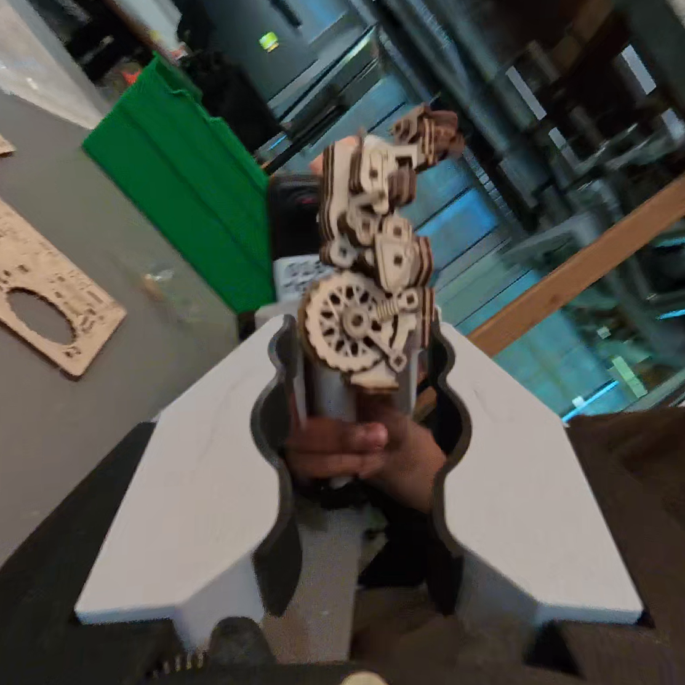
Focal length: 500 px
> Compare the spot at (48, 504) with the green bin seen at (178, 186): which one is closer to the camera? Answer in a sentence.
Between the spot at (48, 504) and the green bin seen at (178, 186), the one that comes first in depth is the spot at (48, 504).
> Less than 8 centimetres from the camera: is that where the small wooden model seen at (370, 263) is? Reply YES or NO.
NO.
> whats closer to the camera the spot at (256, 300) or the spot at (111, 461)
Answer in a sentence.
Between the spot at (256, 300) and the spot at (111, 461), the lens is nearest to the spot at (111, 461).
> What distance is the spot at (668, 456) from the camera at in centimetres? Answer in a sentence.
The camera sees the spot at (668, 456) at a depth of 27.7 centimetres.
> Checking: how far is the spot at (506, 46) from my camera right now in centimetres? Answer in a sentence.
The camera depth at the spot at (506, 46) is 435.8 centimetres.
